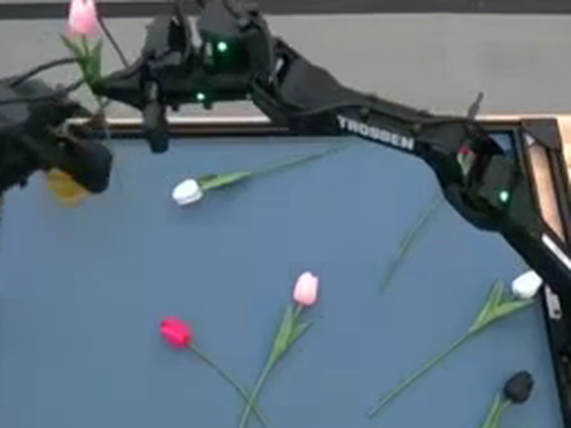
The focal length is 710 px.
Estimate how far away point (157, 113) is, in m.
0.809
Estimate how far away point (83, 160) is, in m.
0.815
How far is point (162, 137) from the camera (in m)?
0.819
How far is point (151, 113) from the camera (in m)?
0.808
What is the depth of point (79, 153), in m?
0.816
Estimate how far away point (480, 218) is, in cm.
81.3
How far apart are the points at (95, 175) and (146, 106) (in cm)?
9.9
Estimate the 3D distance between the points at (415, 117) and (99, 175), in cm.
36.4
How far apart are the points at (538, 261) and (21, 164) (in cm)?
62.3
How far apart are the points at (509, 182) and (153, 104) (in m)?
0.413
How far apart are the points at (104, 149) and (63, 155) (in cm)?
5.4
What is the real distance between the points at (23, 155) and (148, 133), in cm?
14.1
